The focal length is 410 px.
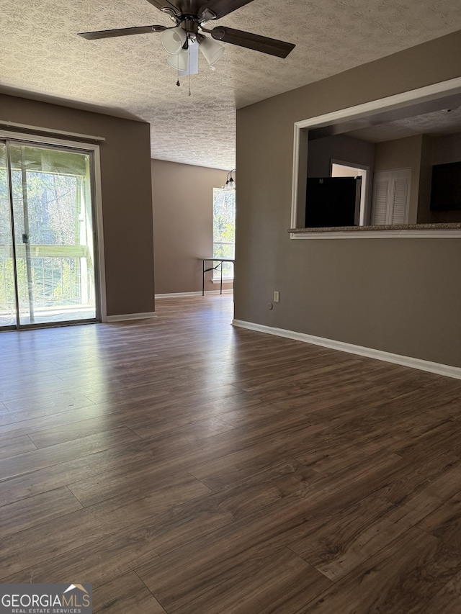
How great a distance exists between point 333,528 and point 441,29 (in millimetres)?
3177

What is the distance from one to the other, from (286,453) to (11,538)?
1071mm

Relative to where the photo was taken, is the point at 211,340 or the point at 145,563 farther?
the point at 211,340

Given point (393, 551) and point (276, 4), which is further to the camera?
point (276, 4)

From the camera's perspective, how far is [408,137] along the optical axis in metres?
5.55

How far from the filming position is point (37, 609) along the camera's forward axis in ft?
3.32

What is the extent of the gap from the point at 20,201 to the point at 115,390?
2930 millimetres

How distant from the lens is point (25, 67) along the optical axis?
3490mm

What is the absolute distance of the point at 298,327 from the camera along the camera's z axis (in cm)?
412

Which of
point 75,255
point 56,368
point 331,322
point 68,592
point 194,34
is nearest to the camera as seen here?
point 68,592

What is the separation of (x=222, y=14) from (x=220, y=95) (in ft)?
7.18

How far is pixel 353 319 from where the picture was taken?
359cm

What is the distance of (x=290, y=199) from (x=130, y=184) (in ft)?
7.17

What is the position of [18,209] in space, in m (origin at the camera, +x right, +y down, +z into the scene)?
(-2.31, -1.06, 4.41)

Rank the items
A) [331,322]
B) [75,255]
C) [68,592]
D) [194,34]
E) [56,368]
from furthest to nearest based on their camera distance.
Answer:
[75,255] → [331,322] → [56,368] → [194,34] → [68,592]

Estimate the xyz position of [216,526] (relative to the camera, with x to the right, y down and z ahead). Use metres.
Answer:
(-0.05, 0.71, 1.31)

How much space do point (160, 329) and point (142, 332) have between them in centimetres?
24

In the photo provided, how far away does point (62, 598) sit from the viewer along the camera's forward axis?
3.40ft

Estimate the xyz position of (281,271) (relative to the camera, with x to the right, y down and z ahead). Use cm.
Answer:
(53, -37, 425)

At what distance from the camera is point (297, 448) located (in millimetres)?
1837

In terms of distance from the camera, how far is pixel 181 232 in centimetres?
769

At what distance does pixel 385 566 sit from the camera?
1153 millimetres
